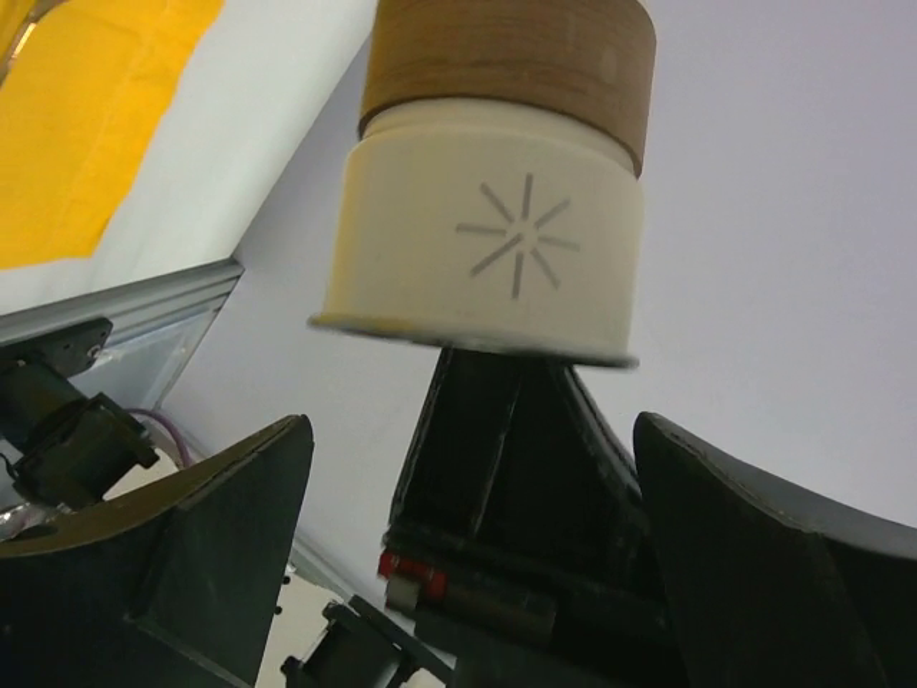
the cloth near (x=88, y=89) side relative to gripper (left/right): left
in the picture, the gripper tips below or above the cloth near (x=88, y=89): below
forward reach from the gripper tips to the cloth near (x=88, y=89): 24.6 cm
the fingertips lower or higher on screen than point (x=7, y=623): higher
